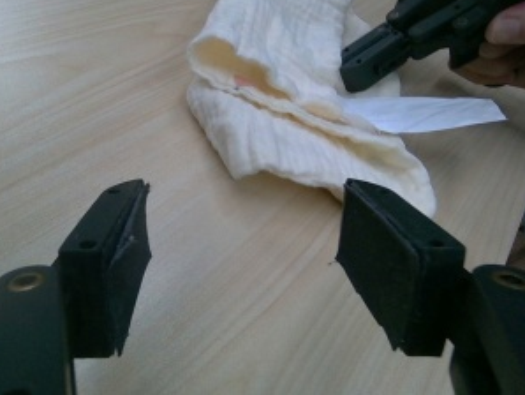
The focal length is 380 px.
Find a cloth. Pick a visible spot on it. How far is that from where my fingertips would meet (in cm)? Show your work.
Where the fingertips would meet: at (240, 209), depth ≈ 11.4 cm
Cloth: at (277, 110), depth ≈ 21.6 cm
Ahead = object depth - fingertip depth = 21.6 - 11.4 = 10.2 cm
Right of the fingertips ≈ 3.0 cm
Down from the fingertips ≈ -4.9 cm
Distance = √(ahead² + right² + down²) = √(10.2² + 3.0² + (-4.9)²) = 11.7 cm
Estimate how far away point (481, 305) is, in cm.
6.2
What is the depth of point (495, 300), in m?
0.060
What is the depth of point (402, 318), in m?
0.074
